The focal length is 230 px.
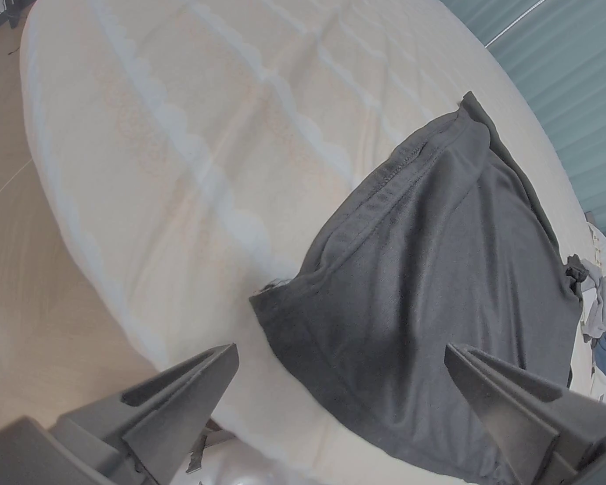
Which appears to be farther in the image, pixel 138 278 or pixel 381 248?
pixel 381 248

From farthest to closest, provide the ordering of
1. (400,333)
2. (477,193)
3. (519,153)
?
1. (519,153)
2. (477,193)
3. (400,333)

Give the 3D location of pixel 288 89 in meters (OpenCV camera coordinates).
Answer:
(-0.013, -0.105, 0.139)

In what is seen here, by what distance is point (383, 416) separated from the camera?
0.10 metres

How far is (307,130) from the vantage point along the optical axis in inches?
5.38

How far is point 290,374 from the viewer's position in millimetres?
102

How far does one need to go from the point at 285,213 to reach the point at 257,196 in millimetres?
17

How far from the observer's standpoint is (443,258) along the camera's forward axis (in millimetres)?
143

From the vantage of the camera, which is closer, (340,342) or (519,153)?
(340,342)

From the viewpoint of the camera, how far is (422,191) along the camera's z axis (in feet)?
0.48

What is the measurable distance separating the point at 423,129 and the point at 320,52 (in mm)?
119

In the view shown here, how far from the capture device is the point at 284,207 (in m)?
0.12

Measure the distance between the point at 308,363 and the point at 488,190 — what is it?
24.0cm

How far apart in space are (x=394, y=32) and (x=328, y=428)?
43.2 cm

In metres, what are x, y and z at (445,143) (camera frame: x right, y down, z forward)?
(0.130, -0.093, 0.174)

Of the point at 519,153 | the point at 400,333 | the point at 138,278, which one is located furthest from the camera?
the point at 519,153

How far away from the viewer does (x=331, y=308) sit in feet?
0.35

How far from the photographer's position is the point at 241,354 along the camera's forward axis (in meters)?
0.10

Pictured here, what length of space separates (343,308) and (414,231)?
0.231 feet

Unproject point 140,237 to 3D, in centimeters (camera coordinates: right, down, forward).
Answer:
(-7.7, -0.2, 9.7)

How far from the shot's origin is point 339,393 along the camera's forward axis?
3.87 inches

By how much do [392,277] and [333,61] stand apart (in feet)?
0.61
